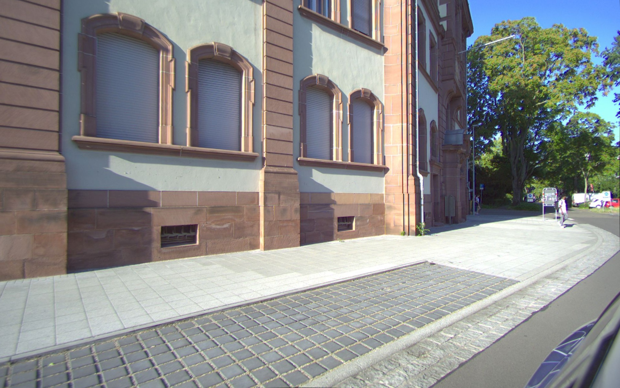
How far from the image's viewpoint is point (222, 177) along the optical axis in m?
7.91

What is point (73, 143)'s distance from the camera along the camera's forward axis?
6.10 metres

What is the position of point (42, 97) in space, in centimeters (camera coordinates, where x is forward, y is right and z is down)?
(573, -471, -160)

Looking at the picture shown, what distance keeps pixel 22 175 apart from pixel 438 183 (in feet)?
52.3

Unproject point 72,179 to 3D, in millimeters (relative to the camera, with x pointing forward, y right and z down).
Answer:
(6100, -4435, -194)

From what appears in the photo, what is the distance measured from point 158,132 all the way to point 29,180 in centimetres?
249

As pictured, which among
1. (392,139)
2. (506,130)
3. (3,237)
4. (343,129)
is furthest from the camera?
(506,130)

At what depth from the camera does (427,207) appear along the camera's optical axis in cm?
1392

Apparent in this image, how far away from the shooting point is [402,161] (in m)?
11.6

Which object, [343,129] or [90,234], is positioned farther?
[343,129]

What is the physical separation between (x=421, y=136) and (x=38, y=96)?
1312cm

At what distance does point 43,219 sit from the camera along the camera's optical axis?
18.5 ft

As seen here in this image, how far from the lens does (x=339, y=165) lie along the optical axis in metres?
10.3

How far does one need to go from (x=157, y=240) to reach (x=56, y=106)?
3048 millimetres

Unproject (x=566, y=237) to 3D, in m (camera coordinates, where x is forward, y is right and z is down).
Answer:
(11.51, 9.36, 1.62)

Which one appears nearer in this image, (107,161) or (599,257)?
(107,161)

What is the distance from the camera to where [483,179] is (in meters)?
42.4

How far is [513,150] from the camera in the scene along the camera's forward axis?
41.1m

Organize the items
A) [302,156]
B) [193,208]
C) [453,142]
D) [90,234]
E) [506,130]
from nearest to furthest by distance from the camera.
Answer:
[90,234] < [193,208] < [302,156] < [453,142] < [506,130]

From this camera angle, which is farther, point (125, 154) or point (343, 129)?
point (343, 129)

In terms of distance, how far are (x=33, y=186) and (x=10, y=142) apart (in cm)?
80

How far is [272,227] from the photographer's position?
8.46 m

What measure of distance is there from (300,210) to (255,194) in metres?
1.44
